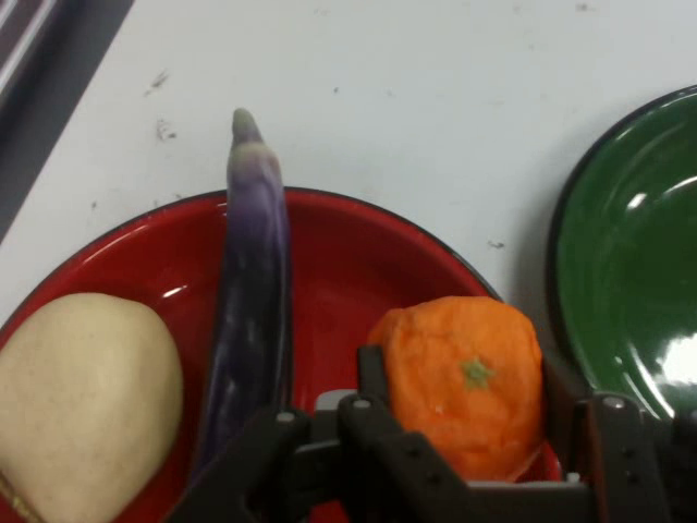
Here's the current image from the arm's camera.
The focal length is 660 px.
the red plate at <359, 252> distance from viewpoint	0.300m
range to the orange fruit at <463, 380>	0.161m
distant one of the bare green plate at <631, 272>, the purple eggplant at <256, 272>	the bare green plate
distance camera to pixel <581, 364>	0.258m
pixel <393, 198> depth (from camera)	0.333m
